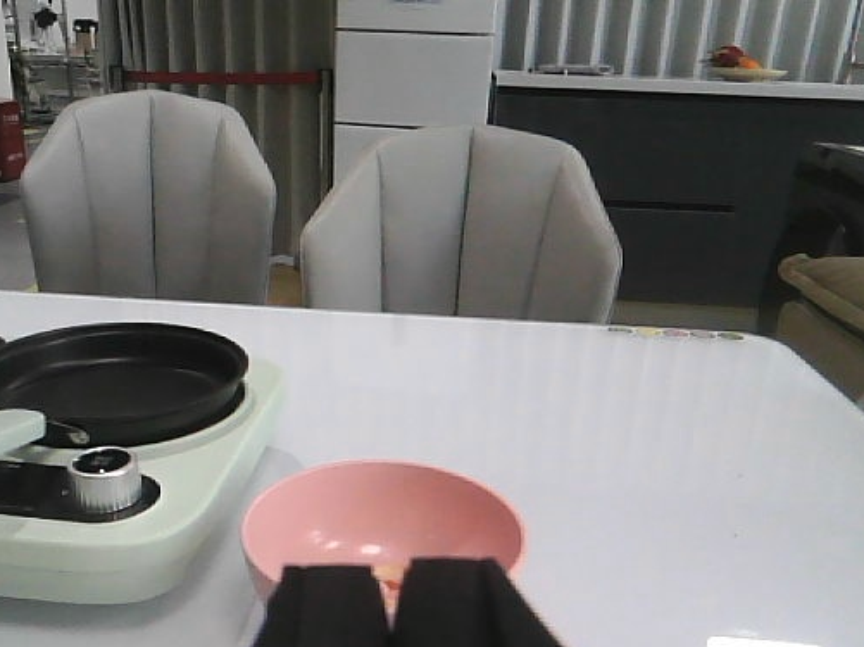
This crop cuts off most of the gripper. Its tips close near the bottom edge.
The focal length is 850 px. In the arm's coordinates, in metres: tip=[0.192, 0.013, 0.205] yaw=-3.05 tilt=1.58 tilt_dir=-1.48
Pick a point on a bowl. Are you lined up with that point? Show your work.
Bowl: pixel (363, 513)
Where the gripper would land if lowered straight down: (393, 627)
Error right in the picture ≈ -0.009 m
Error up in the picture ≈ 0.292 m
Picture right, in the arm's axes = (cos(yaw), sin(yaw)) = (cos(-3.05), sin(-3.05)) = (-0.996, -0.091)
Picture up, in the arm's axes = (-sin(yaw), cos(yaw)) = (0.091, -0.996)
Move = error right × picture right + error up × picture up = -0.009 × (-0.996, -0.091) + 0.292 × (0.091, -0.996) = (0.036, -0.290) m
Goal = tip + move = (0.192, 0.013) + (0.036, -0.290) = (0.228, -0.277) m
Length of the move = √(0.036² + (-0.290)²) = 0.292 m
Lined up (within 0.02 m)? 0.292 ≥ 0.02, so no
